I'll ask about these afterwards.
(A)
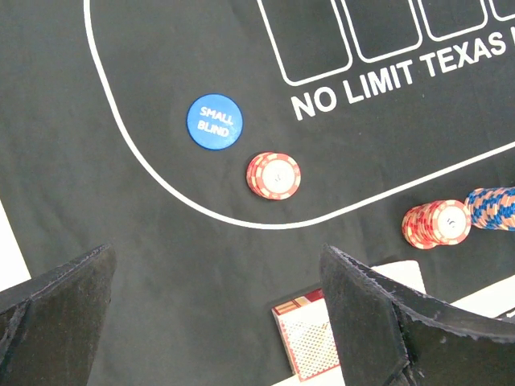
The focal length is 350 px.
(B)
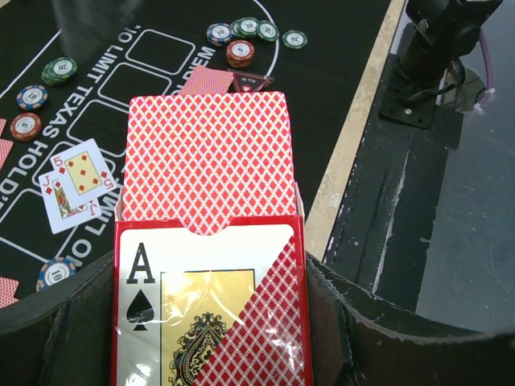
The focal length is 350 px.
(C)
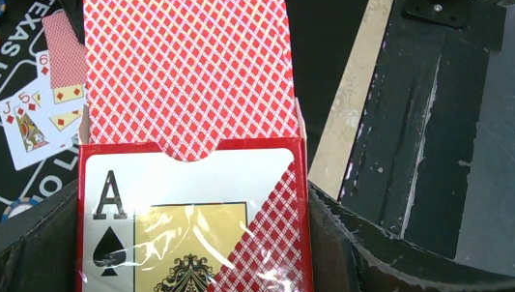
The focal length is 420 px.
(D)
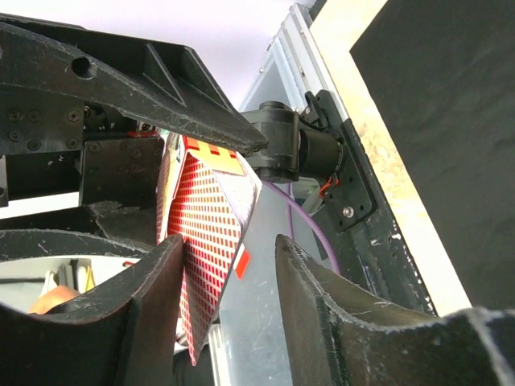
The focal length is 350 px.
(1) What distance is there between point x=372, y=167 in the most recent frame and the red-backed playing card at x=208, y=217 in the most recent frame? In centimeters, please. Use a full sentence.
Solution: The distance from point x=372, y=167 in the most recent frame to the red-backed playing card at x=208, y=217 in the most recent frame is 35.0 cm.
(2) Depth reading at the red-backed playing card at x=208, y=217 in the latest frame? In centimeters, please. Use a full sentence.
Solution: Looking through the camera, the red-backed playing card at x=208, y=217 in the latest frame is about 12.3 cm away.
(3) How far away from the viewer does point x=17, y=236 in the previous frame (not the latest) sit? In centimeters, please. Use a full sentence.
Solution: From the lens, point x=17, y=236 in the previous frame (not the latest) is about 8.0 cm away.
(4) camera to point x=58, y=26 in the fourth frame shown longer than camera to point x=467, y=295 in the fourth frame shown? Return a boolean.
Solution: False
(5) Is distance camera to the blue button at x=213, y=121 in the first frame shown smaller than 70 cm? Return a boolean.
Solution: True
